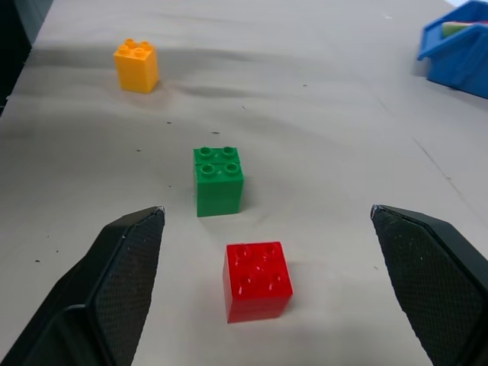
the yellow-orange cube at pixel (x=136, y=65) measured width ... 1.5 in.
